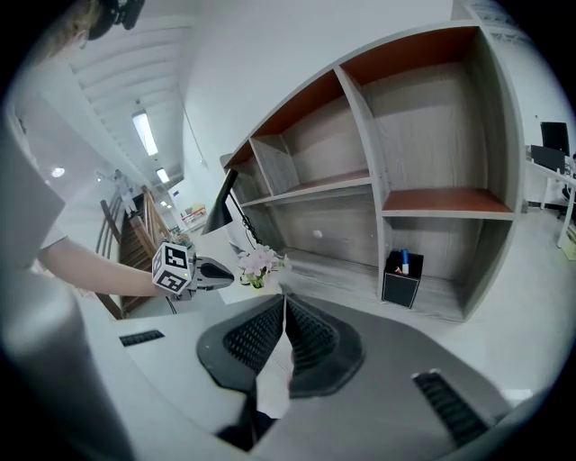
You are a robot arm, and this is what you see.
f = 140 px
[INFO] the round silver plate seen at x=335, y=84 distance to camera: not in view
[INFO] range pixel x=305, y=264 to pixel x=332, y=271: 5.6 in
[INFO] pixel x=295, y=304 → pixel x=213, y=147 length: 53.2 in
